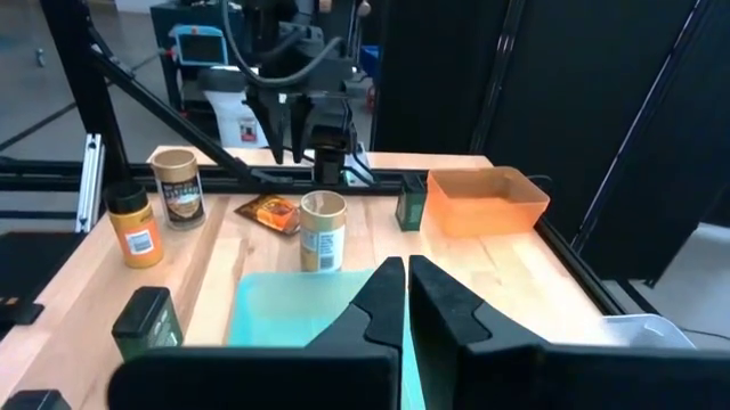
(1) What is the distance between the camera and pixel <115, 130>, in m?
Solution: ~0.582 m.
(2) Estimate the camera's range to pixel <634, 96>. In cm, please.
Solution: ~125.2 cm.
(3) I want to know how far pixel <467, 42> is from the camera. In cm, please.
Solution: ~124.1 cm.
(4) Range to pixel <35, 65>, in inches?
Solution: ~141.7 in.
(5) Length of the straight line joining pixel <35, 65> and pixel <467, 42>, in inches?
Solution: ~172.7 in.
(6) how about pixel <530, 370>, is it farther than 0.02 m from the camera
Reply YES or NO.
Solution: YES.
